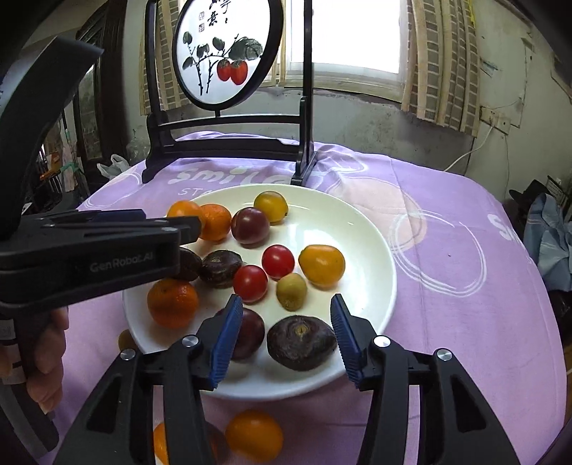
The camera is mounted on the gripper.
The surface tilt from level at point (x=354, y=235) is 37 degrees.
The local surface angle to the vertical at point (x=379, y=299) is 37 degrees.
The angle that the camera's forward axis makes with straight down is 48 degrees.
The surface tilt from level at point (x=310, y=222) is 13 degrees.
